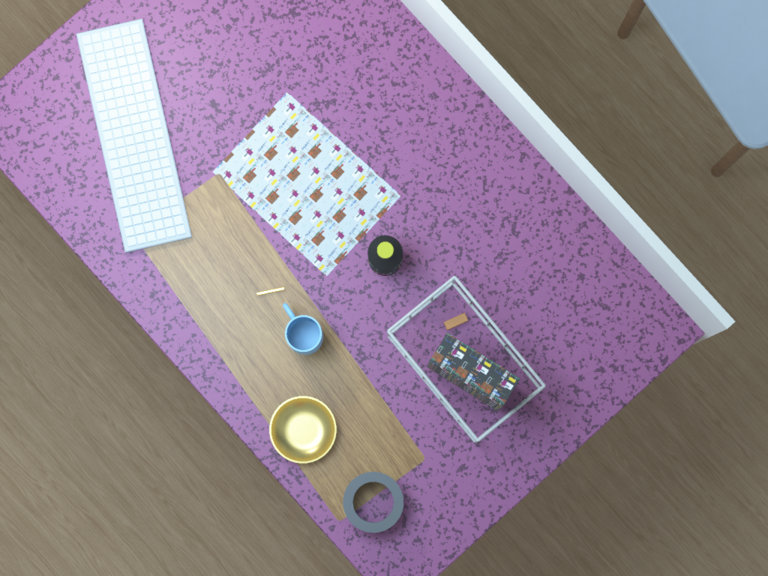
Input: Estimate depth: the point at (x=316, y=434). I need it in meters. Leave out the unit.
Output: 4.00
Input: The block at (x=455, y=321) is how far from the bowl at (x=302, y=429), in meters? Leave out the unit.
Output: 0.35
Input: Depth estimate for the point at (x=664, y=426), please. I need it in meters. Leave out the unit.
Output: 4.75
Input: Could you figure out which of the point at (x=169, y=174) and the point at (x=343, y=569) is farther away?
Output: point at (x=343, y=569)
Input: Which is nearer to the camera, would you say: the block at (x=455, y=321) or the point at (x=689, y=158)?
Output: block at (x=455, y=321)
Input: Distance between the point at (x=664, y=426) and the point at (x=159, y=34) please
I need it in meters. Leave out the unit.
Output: 1.49
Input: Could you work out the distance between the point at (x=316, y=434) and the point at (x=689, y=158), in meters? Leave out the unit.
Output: 1.28
